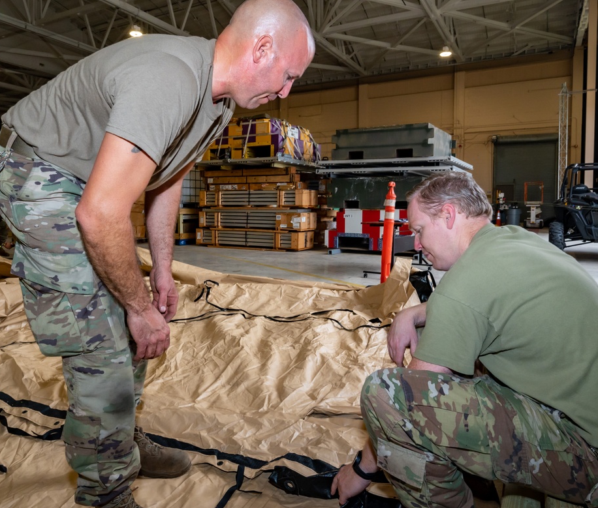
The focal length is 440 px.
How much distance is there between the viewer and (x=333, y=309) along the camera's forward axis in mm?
3342

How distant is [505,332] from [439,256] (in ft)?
1.37

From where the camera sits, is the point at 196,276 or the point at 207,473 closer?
the point at 207,473

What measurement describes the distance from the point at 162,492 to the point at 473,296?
138cm

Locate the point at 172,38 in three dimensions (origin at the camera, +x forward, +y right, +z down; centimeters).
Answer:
(125, -36, -62)

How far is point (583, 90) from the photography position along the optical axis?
12.1 metres

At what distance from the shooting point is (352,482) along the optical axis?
1488mm

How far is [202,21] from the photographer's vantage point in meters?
14.0

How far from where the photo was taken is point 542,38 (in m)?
13.6

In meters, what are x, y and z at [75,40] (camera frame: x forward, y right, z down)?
(13.46, -6.86, -6.58)

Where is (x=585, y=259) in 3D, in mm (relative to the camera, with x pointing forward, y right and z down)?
(7284, 4827, 99)

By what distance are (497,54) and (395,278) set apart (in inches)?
574

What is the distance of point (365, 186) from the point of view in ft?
26.9

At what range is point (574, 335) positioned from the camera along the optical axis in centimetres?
111

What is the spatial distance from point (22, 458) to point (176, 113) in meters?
1.65

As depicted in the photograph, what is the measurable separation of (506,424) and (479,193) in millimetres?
742

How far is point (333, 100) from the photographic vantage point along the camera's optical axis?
17277 millimetres

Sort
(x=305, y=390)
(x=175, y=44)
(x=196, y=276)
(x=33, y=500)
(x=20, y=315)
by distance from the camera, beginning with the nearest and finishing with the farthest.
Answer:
(x=175, y=44)
(x=33, y=500)
(x=305, y=390)
(x=20, y=315)
(x=196, y=276)

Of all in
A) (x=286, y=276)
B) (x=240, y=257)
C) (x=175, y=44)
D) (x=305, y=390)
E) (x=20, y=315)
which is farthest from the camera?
(x=240, y=257)

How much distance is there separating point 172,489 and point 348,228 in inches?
271

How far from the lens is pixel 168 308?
1.81 m

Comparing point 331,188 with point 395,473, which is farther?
point 331,188

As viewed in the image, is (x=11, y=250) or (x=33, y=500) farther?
(x=11, y=250)
